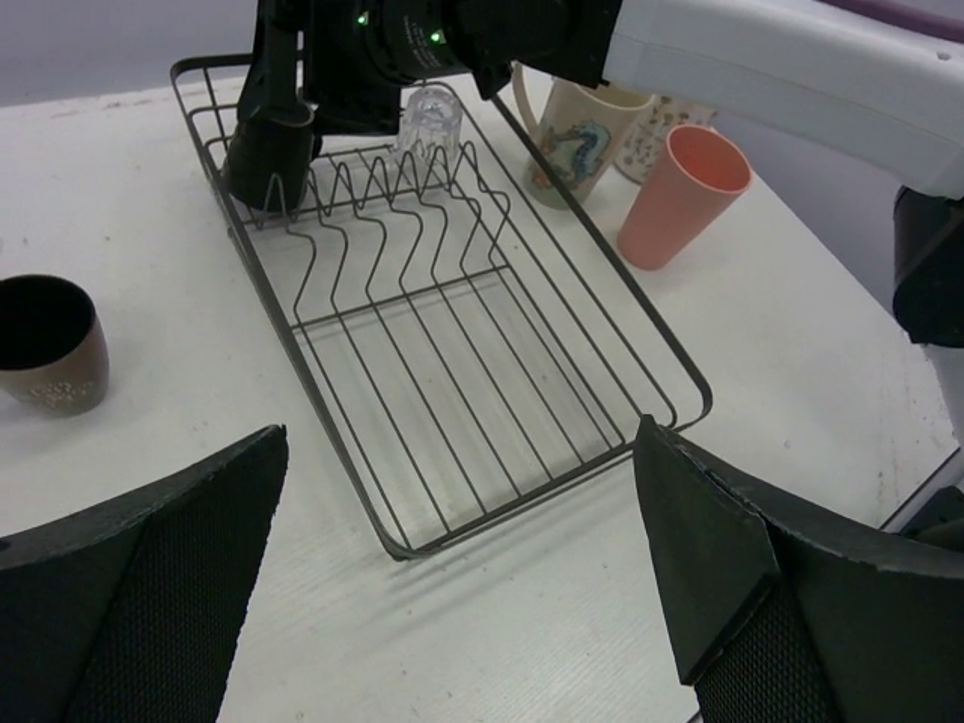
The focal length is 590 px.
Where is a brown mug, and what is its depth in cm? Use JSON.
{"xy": [45, 347], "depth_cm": 38.5}
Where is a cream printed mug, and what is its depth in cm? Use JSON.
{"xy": [577, 143], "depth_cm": 55.3}
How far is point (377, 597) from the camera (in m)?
0.391
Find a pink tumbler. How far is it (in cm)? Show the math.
Location: (683, 196)
Endpoints: (650, 171), (706, 227)
Apparent size = √((706 - 650)² + (227 - 171)²) = 79 px
Actual size ≈ 7.4 cm
Depth = focal length × actual size / apparent size = 590 × 7.4 / 79 = 55.3 cm
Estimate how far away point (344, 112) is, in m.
0.388
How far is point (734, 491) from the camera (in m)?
0.094
